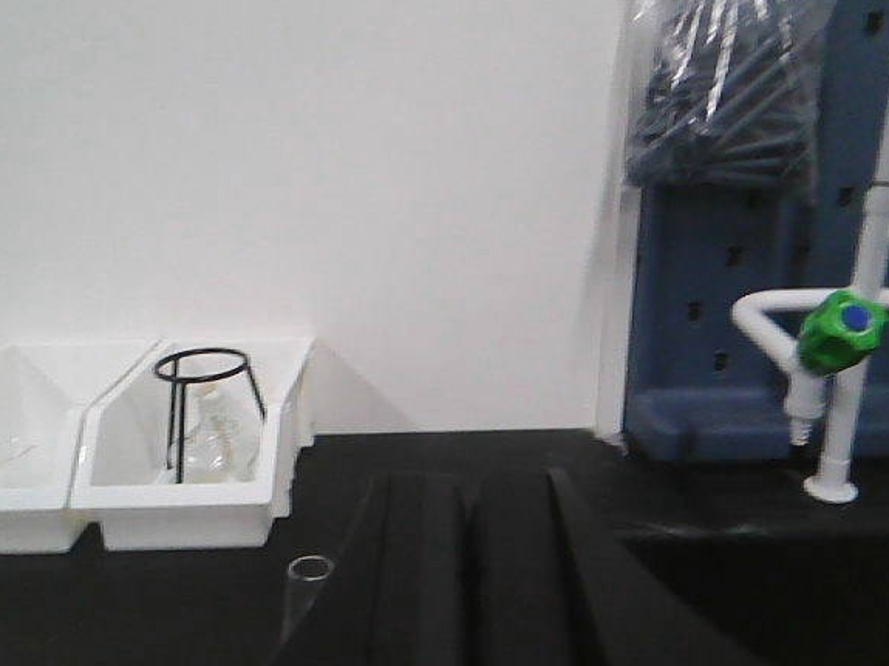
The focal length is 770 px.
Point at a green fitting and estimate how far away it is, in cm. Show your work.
Position in the image: (841, 331)
Edges: (804, 366), (873, 302)
Apparent size = √((873 - 804)² + (366 - 302)²) = 94 px
Physical size ≈ 5.8 cm
Depth = focal length × physical size / apparent size = 770 × 5.8 / 94 = 47.5 cm
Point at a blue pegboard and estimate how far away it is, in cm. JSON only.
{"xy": [704, 393], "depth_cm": 81.0}
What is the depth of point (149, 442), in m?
0.734
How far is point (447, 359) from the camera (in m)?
0.829
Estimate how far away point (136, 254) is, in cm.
78.0
